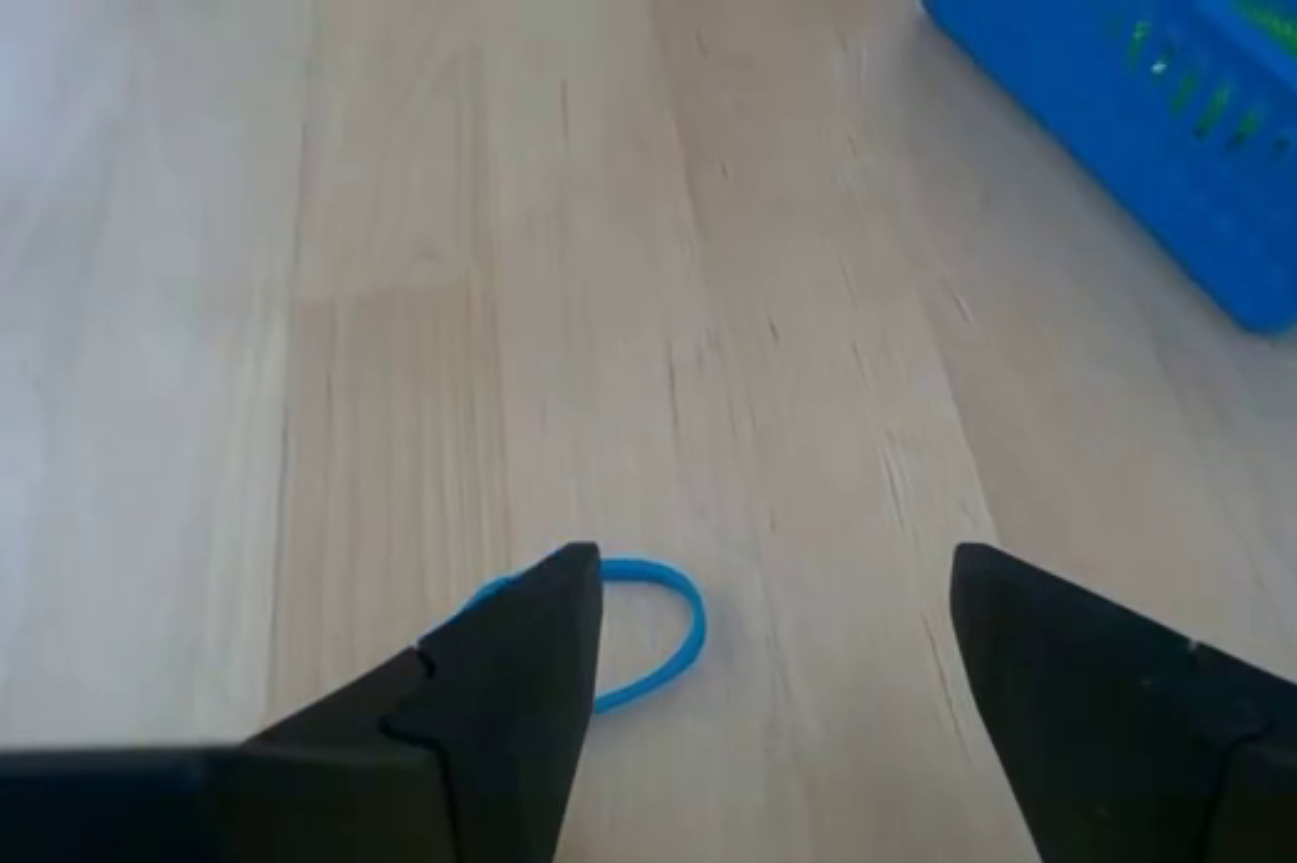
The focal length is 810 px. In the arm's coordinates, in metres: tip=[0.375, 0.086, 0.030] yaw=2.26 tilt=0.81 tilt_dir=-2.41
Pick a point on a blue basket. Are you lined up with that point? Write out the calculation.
Blue basket: at (1295, 172)
Going straight down, the gripper lands at: (778, 644)
Gap right in the image ~ 0.090 m
Gap up in the image ~ 0.072 m
Image right, in the arm's axes = (cos(yaw), sin(yaw)) = (cos(2.26), sin(2.26)) = (-0.636, 0.772)
Image up, in the arm's axes = (-sin(yaw), cos(yaw)) = (-0.772, -0.636)
Move = gap right * image right + gap up * image up = 0.090 * (-0.636, 0.772) + 0.072 * (-0.772, -0.636) = (-0.113, 0.024) m
New position = tip + move = (0.375, 0.086) + (-0.113, 0.024) = (0.262, 0.110) m
Distance to move = sqrt((-0.113)**2 + 0.024**2) = 0.116 m
Lined up (within 0.02 m)? 0.116 >= 0.02, so no
